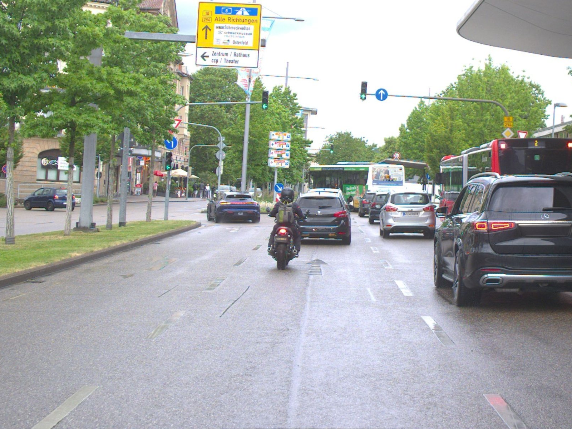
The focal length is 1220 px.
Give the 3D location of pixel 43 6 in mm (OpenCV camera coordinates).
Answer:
(-5336, -4560, 27061)

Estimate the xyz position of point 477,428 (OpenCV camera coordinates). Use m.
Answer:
(1.27, 1.41, 8.12)

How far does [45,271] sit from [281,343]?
8.91m

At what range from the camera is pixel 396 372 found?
34.9 feet

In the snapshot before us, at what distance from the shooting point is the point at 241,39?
117ft

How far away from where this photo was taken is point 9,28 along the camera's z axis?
26872mm

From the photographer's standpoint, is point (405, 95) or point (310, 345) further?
point (405, 95)

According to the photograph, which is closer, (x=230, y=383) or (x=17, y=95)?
(x=230, y=383)

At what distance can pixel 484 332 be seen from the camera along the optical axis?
1364 cm

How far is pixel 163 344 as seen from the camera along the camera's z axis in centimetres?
1217

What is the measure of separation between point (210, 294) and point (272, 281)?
266cm

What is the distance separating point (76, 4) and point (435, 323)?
620 inches

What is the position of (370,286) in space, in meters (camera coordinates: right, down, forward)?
(1.38, 1.16, 19.99)

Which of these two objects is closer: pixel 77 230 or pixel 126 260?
pixel 126 260

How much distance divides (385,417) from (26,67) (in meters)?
20.8

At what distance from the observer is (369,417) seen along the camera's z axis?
27.5 feet

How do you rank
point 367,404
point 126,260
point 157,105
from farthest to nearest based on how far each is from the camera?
point 157,105
point 126,260
point 367,404

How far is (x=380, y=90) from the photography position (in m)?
55.5

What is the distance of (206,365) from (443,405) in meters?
2.72

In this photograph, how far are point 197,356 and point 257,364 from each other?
0.81 meters

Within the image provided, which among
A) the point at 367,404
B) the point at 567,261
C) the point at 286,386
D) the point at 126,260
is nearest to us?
the point at 367,404

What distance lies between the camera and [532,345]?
41.0 ft

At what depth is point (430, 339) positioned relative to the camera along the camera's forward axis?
1298cm
